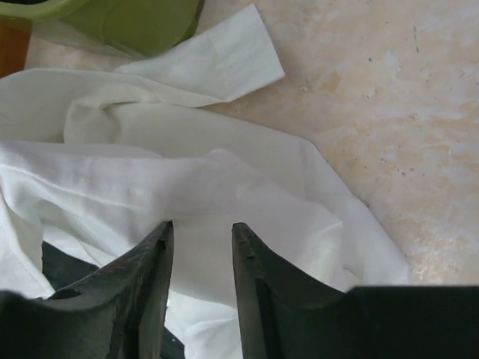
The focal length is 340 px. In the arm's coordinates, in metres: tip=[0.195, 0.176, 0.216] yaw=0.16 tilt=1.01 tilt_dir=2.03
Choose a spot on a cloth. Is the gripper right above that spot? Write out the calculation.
Cloth: pixel (171, 142)
Going straight down, the gripper lands at: (290, 213)
Error right in the image ≈ -0.132 m
Error up in the image ≈ 0.078 m
Image right, in the arm's axes = (cos(yaw), sin(yaw)) = (cos(0.16), sin(0.16)) = (0.987, 0.159)
Image up, in the arm's axes = (-sin(yaw), cos(yaw)) = (-0.159, 0.987)
Move = error right × image right + error up × image up = -0.132 × (0.987, 0.159) + 0.078 × (-0.159, 0.987) = (-0.143, 0.056) m
Goal = tip + move = (0.195, 0.176) + (-0.143, 0.056) = (0.052, 0.232) m
Length of the move = √((-0.143)² + 0.056²) = 0.154 m
Lined up (within 0.02 m)? 0.154 ≥ 0.02, so no
